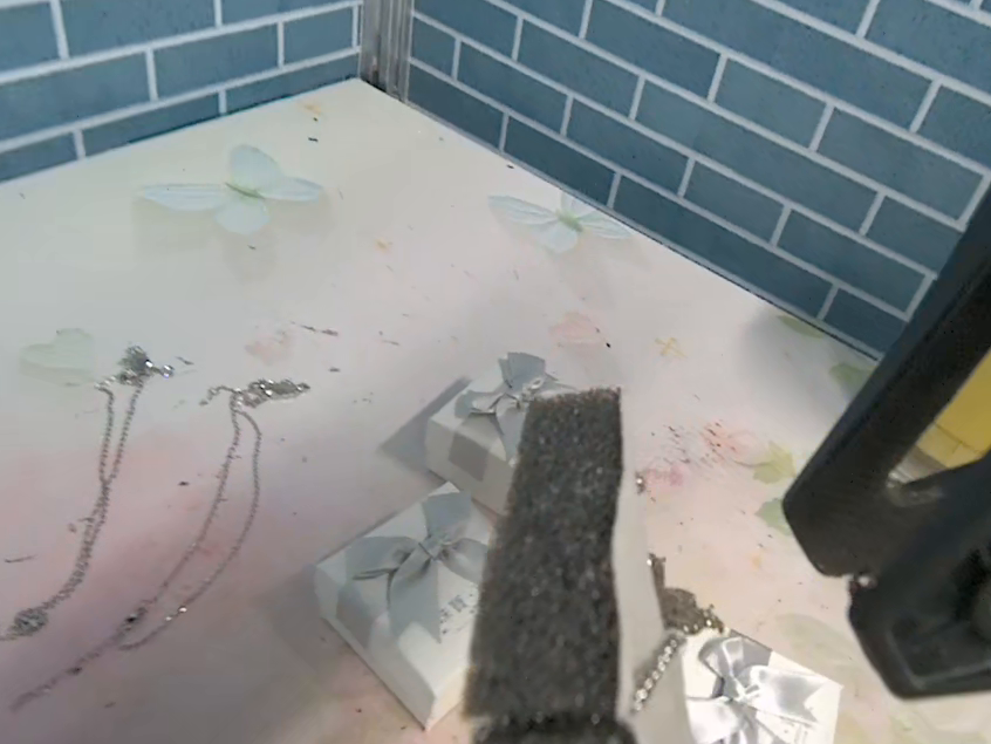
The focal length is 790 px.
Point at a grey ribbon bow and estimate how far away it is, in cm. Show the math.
Pixel: (403, 562)
Edges: (388, 535), (439, 621)
Span in the image = sqrt((439 - 388)**2 + (621 - 535)**2) = 100 px
Real span ~ 3.9 cm
Distance from the camera = focal length * real span / span in the image = 790 * 3.9 / 100 = 30.8 cm
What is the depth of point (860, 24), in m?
0.561
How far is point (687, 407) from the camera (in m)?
0.501
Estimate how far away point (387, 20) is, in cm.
71.2
